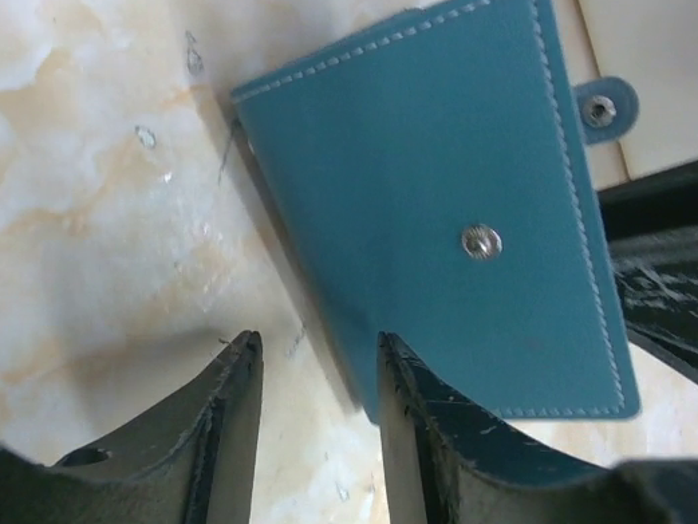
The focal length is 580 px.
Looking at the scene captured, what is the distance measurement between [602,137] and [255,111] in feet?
0.398

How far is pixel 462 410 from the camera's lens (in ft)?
0.311

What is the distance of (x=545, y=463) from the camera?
7.1 cm

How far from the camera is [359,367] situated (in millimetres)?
169

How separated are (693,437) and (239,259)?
0.288 meters

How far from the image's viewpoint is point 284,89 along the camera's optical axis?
0.138 meters

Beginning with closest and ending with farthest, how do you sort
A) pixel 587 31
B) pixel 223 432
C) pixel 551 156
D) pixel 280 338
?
pixel 223 432 → pixel 551 156 → pixel 280 338 → pixel 587 31

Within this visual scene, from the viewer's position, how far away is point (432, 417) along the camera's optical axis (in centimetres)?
9.1

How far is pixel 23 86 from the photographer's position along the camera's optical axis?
12.4 cm

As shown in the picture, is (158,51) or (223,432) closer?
(223,432)

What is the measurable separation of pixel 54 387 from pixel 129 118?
0.066 meters

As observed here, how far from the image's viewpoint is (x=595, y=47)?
0.249 meters

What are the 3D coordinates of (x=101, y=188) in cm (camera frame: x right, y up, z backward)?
(-5.9, 1.7, -13.4)

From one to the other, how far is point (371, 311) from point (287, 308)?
0.082 ft

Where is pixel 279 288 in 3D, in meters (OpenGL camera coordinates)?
(-0.020, -0.008, -0.164)

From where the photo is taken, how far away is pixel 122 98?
0.137m

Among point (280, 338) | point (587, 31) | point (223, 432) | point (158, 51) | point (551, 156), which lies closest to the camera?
point (223, 432)

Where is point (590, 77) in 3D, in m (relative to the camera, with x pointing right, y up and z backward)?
(0.102, 0.079, -0.252)

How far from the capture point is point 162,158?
143 mm

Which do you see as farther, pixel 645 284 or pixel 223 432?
pixel 645 284

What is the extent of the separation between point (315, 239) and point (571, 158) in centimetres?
6.6

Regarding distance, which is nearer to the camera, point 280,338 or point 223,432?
point 223,432

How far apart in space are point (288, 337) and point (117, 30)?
9.1 centimetres
